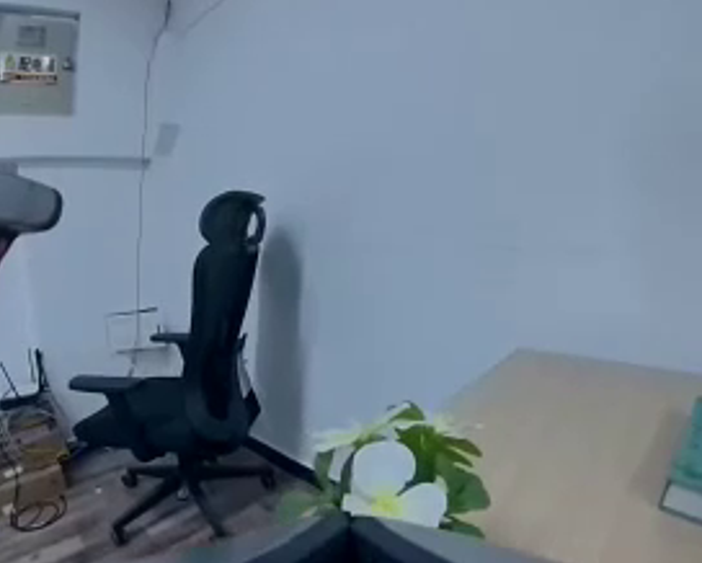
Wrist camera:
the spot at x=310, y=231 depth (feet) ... 4.2
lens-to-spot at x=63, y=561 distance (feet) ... 3.1
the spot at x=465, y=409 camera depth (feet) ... 1.7
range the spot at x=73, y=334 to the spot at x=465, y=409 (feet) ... 6.1
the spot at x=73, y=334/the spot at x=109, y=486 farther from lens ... spot at x=73, y=334
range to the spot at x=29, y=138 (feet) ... 4.8
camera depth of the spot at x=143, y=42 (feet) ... 5.8
